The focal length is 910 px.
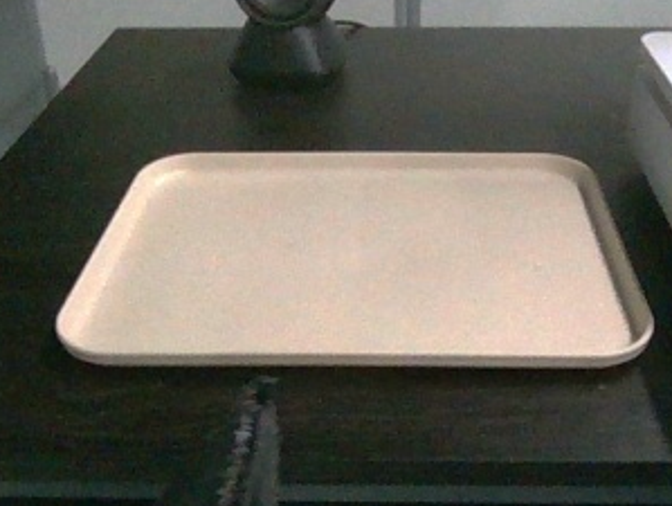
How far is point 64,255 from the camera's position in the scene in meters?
0.54

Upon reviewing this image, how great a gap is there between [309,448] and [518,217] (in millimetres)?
229

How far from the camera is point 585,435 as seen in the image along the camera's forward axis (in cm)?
39.5

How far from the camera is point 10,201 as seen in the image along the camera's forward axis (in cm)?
60.5

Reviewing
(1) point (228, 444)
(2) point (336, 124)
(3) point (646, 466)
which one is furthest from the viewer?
(2) point (336, 124)

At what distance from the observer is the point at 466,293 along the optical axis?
49.1cm

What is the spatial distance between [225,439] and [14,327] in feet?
1.40

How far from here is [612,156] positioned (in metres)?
0.62

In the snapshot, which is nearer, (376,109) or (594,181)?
(594,181)

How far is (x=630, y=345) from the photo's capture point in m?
0.43

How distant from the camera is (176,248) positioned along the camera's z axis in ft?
1.79

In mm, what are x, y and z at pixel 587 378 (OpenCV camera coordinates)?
(121, 60, 425)

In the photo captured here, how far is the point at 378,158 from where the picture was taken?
2.050 feet

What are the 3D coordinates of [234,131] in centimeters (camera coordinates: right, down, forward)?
(-7.6, -9.3, 69.0)

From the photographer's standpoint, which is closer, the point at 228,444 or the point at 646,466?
the point at 228,444

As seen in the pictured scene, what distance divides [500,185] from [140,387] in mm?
277

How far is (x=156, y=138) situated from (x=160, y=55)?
7.27 inches

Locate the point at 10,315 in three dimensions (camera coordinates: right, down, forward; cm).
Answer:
(-17.3, 3.3, 49.3)

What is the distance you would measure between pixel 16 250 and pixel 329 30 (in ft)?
1.16

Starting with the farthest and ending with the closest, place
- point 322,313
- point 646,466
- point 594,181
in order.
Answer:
1. point 594,181
2. point 322,313
3. point 646,466

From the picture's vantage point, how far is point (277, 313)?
48.4cm

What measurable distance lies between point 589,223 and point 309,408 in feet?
0.75

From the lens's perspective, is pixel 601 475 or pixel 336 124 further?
pixel 336 124
